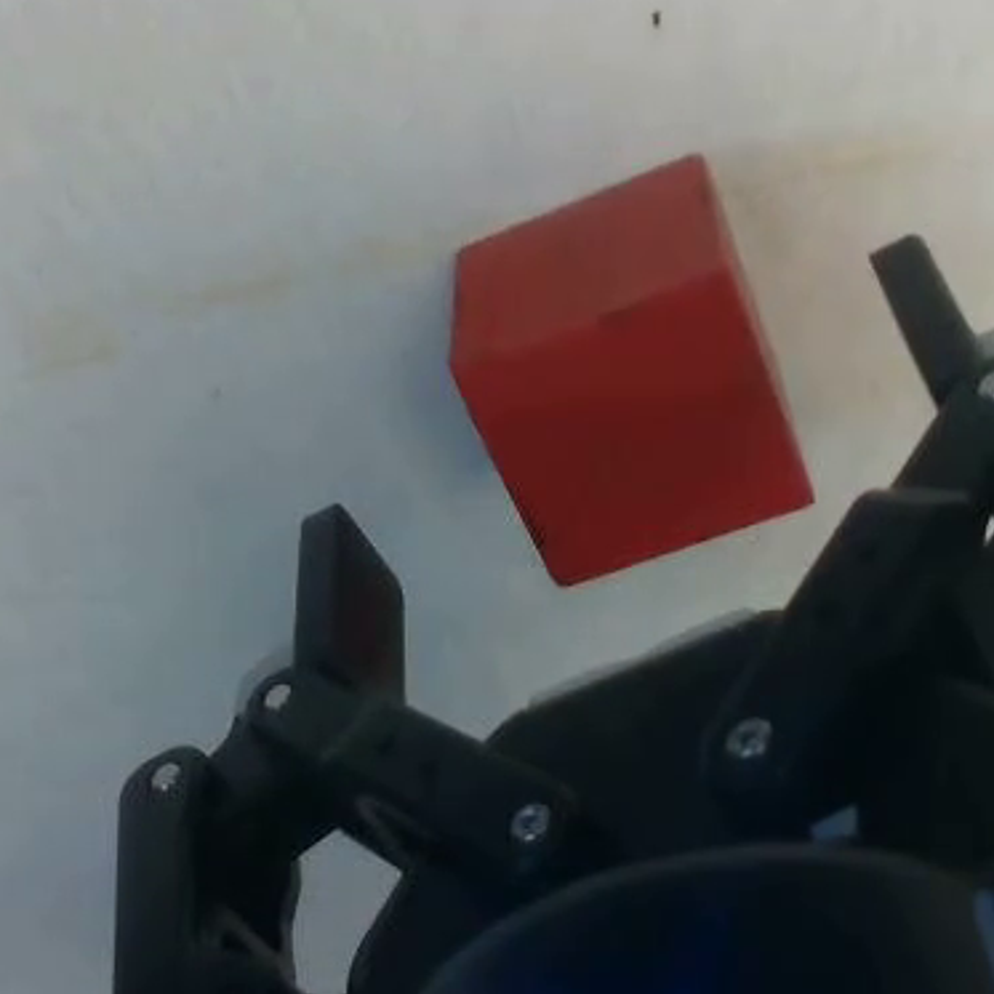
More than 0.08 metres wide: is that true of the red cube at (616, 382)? no
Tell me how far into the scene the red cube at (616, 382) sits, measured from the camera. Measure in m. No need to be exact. ~0.26 metres
